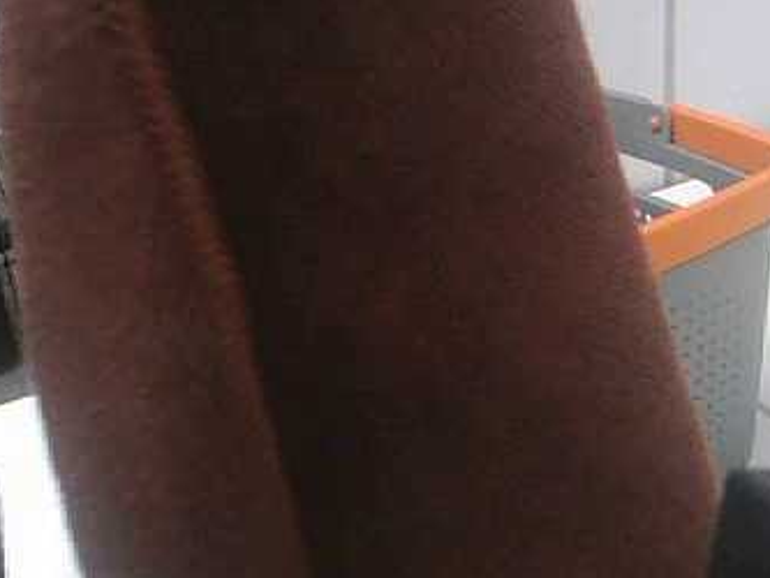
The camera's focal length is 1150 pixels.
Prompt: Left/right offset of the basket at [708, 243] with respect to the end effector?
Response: right: 0.140 m

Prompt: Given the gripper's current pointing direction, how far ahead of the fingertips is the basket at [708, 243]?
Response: 0.308 m

